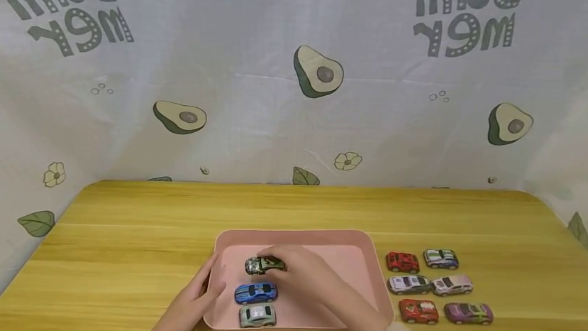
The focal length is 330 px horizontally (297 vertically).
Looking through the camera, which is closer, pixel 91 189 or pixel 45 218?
pixel 45 218

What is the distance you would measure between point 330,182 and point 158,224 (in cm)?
37.0

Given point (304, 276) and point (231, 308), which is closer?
point (304, 276)

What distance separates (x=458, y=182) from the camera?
0.73 meters

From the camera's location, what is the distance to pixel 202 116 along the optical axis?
633mm

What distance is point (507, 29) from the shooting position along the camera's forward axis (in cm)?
52.0

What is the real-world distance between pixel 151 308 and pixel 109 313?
0.06 metres

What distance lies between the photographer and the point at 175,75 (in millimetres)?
551

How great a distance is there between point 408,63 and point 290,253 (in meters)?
0.39

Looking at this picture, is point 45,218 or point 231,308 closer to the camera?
point 231,308

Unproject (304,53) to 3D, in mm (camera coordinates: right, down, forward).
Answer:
(16, -203, 540)

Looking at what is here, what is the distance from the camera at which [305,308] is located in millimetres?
512

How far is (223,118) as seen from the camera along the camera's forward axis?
0.64 m

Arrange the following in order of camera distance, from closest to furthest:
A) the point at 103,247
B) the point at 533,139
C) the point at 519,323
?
the point at 519,323 < the point at 103,247 < the point at 533,139

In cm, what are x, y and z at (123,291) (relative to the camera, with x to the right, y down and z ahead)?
(-26.9, 22.0, 51.0)

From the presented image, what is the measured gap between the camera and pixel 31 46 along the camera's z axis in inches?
17.91

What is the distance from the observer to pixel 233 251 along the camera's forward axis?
1.906 feet

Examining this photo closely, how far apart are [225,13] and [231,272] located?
45.8cm

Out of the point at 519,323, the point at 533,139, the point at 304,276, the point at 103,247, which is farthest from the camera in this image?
the point at 533,139

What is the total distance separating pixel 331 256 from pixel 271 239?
0.11 meters

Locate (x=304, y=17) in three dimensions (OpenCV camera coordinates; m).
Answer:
(0.016, -0.254, 0.509)

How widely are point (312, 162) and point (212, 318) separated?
37.5 centimetres

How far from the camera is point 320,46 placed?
535 mm
